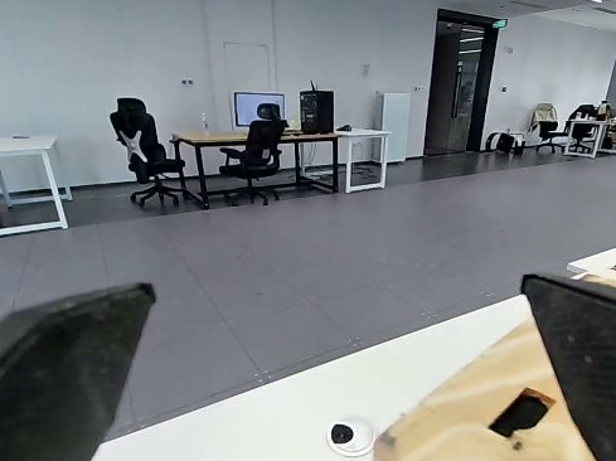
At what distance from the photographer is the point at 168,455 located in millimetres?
409

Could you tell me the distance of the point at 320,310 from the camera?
2053 mm

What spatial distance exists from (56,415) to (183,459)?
1.390ft

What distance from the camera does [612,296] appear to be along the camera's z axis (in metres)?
0.067

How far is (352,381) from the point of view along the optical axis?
522mm

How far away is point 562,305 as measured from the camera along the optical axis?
0.079 meters

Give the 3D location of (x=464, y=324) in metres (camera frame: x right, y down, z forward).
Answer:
(0.278, 0.167, 0.653)

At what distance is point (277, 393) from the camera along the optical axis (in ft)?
1.643

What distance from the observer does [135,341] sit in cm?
8.7

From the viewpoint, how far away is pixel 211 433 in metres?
0.438

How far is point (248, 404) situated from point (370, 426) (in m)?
0.160

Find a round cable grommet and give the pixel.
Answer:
[343,435]

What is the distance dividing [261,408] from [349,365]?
149 millimetres

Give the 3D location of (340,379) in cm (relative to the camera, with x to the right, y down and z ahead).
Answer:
(4.7, 21.5, 52.5)
